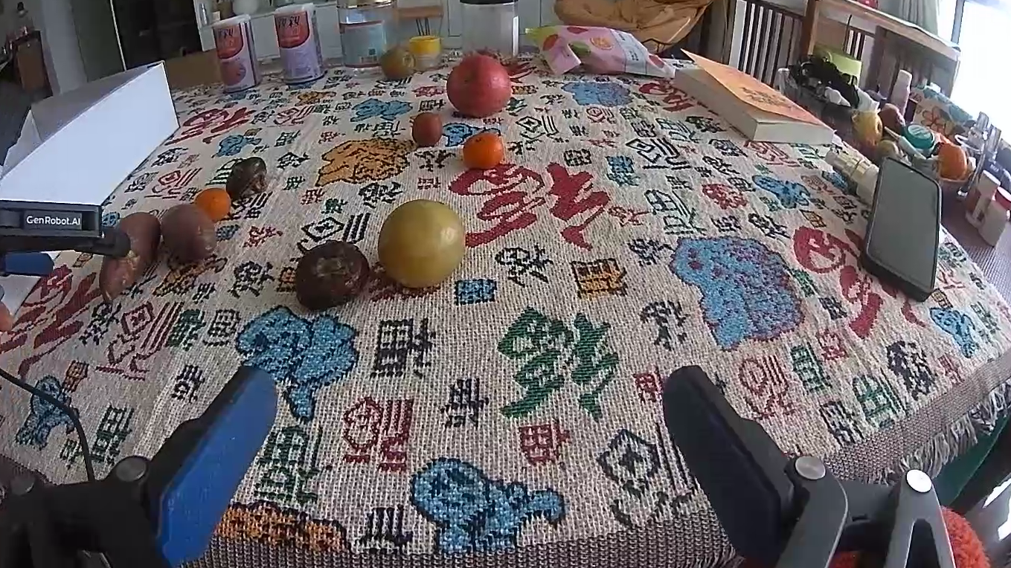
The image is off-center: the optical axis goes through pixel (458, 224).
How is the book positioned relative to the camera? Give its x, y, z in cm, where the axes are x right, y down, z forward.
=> [32.7, -15.0, 43.9]
